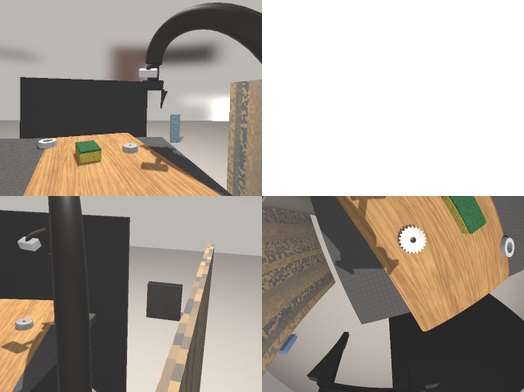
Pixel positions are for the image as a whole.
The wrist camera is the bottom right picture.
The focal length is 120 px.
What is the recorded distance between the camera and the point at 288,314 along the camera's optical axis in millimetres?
381

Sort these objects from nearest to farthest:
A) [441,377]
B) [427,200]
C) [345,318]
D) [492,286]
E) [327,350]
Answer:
1. [427,200]
2. [492,286]
3. [441,377]
4. [345,318]
5. [327,350]

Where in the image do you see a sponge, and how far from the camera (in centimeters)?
(465, 210), 17.2 centimeters

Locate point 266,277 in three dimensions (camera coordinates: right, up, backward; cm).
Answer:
(-47.8, 6.3, -29.2)

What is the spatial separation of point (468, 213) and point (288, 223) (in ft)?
2.600

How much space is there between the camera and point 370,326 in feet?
3.661

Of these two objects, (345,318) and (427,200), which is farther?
(345,318)

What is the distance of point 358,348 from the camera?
124.6 centimetres

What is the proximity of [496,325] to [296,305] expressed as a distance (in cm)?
102.2

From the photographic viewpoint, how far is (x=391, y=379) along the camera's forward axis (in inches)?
64.01

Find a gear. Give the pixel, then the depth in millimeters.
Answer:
[406, 239], 210 millimeters

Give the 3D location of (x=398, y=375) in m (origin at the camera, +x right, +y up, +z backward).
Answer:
(0.031, -0.364, -0.475)

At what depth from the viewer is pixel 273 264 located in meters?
0.332

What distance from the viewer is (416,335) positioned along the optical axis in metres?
0.669

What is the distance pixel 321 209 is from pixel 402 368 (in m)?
0.639

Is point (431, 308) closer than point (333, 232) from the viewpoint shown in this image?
No

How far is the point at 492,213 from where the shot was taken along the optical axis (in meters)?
0.198

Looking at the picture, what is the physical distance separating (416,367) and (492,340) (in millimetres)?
610

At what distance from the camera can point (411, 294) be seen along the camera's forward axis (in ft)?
0.911
